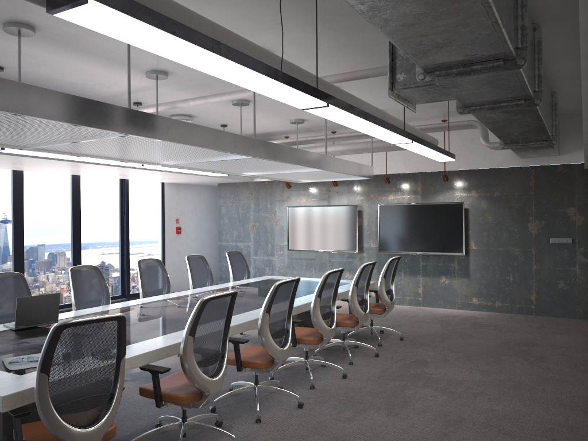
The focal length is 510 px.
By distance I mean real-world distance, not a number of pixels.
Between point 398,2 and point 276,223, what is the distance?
351 inches

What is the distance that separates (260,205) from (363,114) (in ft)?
24.3

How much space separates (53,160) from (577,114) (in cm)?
817

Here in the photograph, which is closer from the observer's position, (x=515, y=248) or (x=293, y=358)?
(x=293, y=358)

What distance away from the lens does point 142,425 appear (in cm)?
414

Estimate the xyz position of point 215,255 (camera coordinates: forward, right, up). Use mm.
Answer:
(13240, -2053, -918)

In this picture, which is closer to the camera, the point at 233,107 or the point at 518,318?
the point at 233,107

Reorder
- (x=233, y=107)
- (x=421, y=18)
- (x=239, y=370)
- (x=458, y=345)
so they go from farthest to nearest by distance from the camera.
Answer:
(x=233, y=107) > (x=458, y=345) > (x=239, y=370) > (x=421, y=18)

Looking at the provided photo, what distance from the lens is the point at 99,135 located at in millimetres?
3868

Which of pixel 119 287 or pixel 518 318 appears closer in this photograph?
pixel 518 318

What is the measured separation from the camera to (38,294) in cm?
906

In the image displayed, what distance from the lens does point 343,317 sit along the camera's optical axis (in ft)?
20.6

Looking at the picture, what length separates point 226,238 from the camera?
11.9m

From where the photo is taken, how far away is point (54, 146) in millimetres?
4403

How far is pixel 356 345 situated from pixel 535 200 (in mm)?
4333

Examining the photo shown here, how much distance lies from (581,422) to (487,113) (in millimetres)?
2836

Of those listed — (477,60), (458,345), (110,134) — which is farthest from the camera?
(458,345)

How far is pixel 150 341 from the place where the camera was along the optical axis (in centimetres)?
386

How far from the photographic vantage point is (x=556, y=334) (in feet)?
23.7

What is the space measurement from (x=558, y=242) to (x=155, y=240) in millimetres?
8081

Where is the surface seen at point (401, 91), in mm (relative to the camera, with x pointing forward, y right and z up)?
(4058, 858, 1027)

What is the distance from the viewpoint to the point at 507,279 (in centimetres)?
884

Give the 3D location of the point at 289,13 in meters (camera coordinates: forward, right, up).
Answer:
(4.17, -0.04, 1.69)
